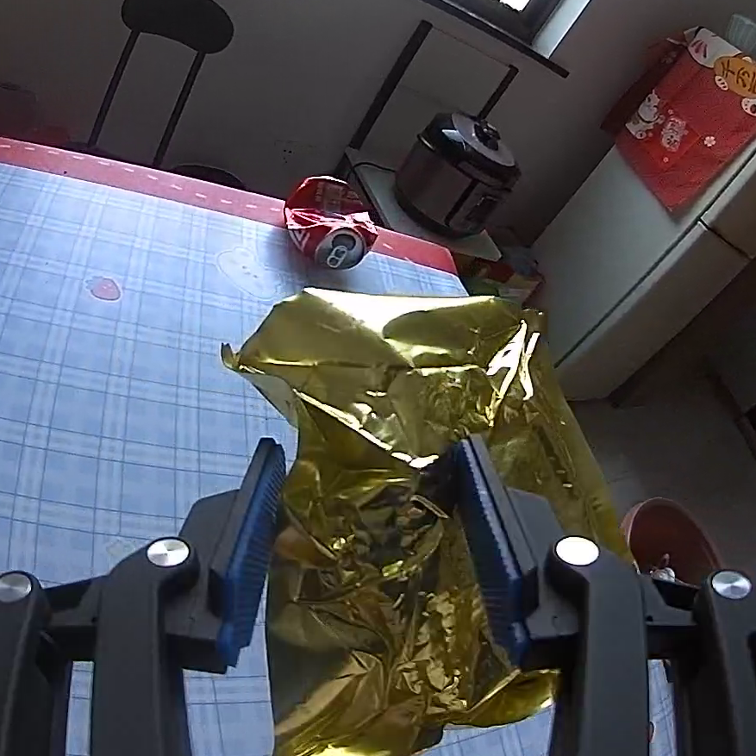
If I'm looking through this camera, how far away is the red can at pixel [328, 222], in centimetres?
The red can at pixel [328, 222] sits about 50.2 cm away.
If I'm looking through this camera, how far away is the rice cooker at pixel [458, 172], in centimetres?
The rice cooker at pixel [458, 172] sits about 122.7 cm away.
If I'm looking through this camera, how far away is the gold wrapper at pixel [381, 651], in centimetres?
The gold wrapper at pixel [381, 651] sits about 10.3 cm away.
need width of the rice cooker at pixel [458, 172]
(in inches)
It's about 10.4 in across.
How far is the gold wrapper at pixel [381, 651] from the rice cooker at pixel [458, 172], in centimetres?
That's roughly 122.2 cm.
